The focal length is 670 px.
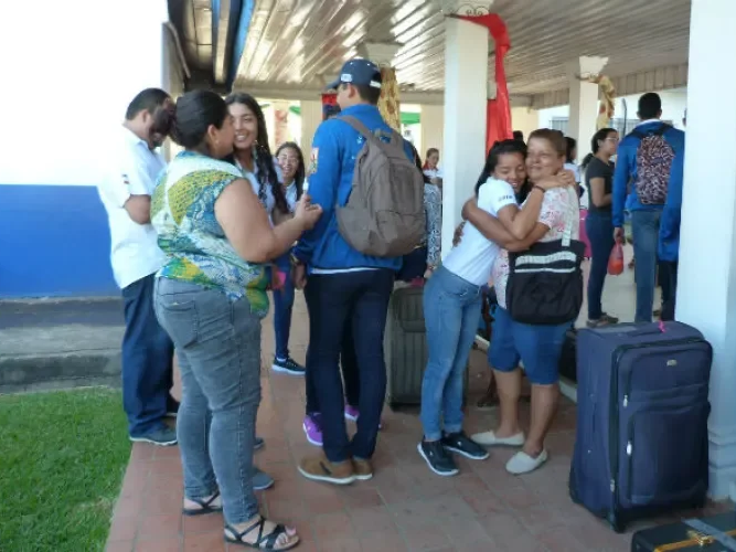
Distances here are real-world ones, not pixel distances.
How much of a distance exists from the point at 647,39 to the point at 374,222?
8038 mm

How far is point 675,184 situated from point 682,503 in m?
1.98

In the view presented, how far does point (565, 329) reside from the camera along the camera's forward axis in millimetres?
2838

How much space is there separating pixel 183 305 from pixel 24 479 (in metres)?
1.41

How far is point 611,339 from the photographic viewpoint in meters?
2.43

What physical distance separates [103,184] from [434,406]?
1.80 m

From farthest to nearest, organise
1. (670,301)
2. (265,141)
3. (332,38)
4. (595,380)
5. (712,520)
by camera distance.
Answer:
(332,38) > (670,301) > (265,141) > (595,380) > (712,520)

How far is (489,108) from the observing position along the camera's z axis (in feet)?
18.5

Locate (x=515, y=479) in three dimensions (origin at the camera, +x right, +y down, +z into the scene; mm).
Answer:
(640, 882, 2904)

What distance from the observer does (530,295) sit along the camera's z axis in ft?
9.03

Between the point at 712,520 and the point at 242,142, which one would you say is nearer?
the point at 712,520

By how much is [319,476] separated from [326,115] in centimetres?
351

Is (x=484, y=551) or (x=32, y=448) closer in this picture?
(x=484, y=551)

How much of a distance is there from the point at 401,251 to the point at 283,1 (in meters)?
5.38

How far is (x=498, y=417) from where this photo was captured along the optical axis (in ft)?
11.9

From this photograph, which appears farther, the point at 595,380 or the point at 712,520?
the point at 595,380

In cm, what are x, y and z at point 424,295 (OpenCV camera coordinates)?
(26, 9, 304)

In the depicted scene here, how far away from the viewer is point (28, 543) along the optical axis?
7.99 ft

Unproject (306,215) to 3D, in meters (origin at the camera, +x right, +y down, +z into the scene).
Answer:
(-0.22, -0.21, 2.39)

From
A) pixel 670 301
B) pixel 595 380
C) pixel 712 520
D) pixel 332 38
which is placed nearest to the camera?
pixel 712 520

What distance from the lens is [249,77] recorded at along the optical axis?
14.1 meters

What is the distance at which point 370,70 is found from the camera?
104 inches

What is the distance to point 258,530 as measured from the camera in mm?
2372
